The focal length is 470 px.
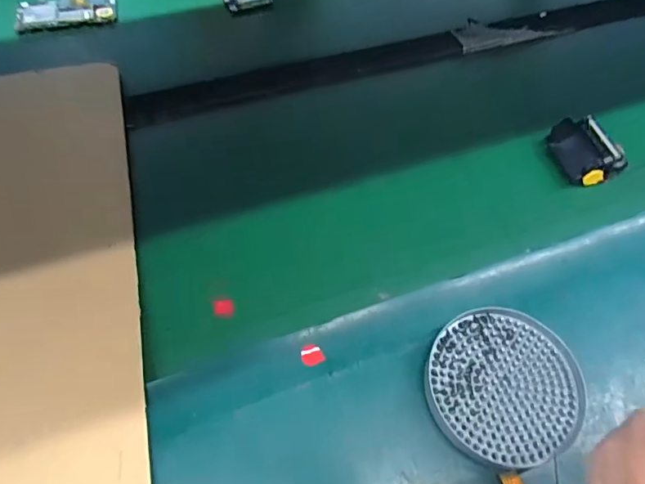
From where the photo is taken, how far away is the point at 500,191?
48.4cm

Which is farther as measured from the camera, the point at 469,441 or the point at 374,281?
the point at 374,281

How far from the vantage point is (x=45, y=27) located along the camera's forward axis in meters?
0.613

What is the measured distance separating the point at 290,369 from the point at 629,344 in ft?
0.914

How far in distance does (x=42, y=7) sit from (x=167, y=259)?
440 millimetres

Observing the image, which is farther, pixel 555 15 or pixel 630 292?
pixel 555 15

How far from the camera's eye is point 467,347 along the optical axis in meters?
0.369

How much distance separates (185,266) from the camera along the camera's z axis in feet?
1.387

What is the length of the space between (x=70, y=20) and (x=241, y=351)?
0.512 m

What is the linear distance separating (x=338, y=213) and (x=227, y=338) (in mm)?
163

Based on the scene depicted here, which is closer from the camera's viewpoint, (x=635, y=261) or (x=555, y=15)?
(x=635, y=261)

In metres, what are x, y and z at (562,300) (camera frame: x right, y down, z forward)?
(0.204, 0.050, 0.395)

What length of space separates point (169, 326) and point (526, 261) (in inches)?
12.40

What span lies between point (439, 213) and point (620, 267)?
16.7 centimetres

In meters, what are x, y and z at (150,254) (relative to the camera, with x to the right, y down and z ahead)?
(-0.154, 0.011, 0.428)

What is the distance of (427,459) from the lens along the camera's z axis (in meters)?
0.339

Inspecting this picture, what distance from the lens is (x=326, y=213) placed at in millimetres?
471

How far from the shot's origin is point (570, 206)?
47.2cm

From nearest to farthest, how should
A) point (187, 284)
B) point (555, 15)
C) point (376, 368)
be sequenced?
point (376, 368)
point (187, 284)
point (555, 15)

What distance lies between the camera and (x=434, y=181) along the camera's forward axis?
49.9cm

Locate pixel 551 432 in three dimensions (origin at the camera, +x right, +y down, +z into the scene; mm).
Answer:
(165, 137, 338)

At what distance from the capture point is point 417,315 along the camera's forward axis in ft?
1.289

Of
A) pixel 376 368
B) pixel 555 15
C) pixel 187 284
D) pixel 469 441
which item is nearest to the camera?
pixel 469 441
